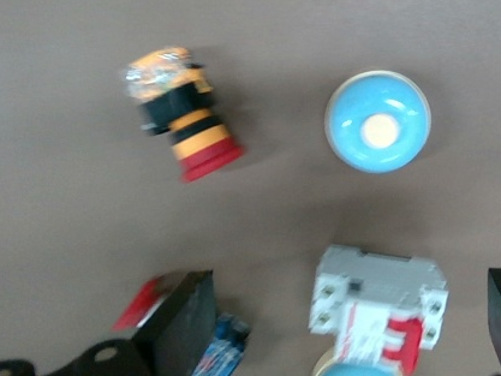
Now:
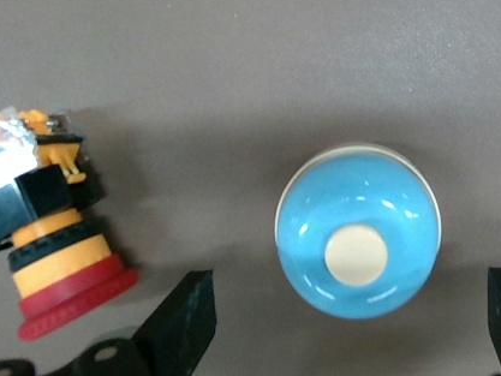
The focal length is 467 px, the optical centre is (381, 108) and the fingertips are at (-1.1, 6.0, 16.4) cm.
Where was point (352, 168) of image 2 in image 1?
[374, 83]
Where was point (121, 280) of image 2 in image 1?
[234, 152]
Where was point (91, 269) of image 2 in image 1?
[217, 144]
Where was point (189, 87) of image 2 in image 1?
[269, 33]
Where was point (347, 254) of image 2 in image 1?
[374, 131]
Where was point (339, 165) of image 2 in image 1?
[366, 81]
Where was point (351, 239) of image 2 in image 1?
[376, 123]
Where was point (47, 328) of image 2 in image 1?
[195, 176]
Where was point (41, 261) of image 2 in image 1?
[189, 139]
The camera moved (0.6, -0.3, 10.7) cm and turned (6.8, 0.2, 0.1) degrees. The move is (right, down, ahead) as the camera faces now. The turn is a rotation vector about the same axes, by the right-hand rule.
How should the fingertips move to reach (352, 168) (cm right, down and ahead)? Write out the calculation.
Same point in image 1: (374, 83)
Lens distortion: small
Corrected for the turn = (374, 83) rotated by (-6.8, -0.2, -0.1) degrees = (372, 139)
Parallax in y = 139 - 168 = -29 px
Pixels from centre = 139 - 108 = 31 px
Depth = (focal length × move down - pixels from centre × move ahead) / parallax = (467 × (-0.3) - 31 × 10.7) / (-29) = (-140.1 - 331.7) / (-29) = -471.8 / (-29) = 16.3 cm
Right of the camera = (x - centre x) × depth / focal length = (352 - 381) × 16.3 / 467 = -1.0 cm
Down from the camera = (y - centre y) × depth / focal length = (168 - 108) × 16.3 / 467 = 2.1 cm
From the fingertips = (right, down, depth) - fingertips = (-1.0, 2.1, 16.3) - (-1.1, 6.0, 16.4) = (0.1, -3.9, -0.1) cm
Between the fingers? no
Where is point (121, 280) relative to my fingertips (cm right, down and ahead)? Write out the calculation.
Same point in image 1: (234, 152)
Lens distortion: small
Corrected for the turn = (234, 152) rotated by (-6.8, -0.2, -0.1) degrees = (230, 209)
Parallax in x = 230 - 121 = 109 px
Pixels from centre = 230 - 381 = -151 px
Depth = (focal length × move right - pixels from centre × move ahead) / parallax = (467 × 0.6 - (-151) × 10.7) / 109 = (280.2 - (-1615.7)) / 109 = 1895.9 / 109 = 17.4 cm
Right of the camera = (x - centre x) × depth / focal length = (121 - 381) × 17.4 / 467 = -9.7 cm
Down from the camera = (y - centre y) × depth / focal length = (280 - 108) × 17.4 / 467 = 6.4 cm
From the fingertips = (right, down, depth) - fingertips = (-9.7, 6.4, 17.4) - (-1.1, 6.0, 16.4) = (-8.6, 0.4, 1.0) cm
Between the fingers? no
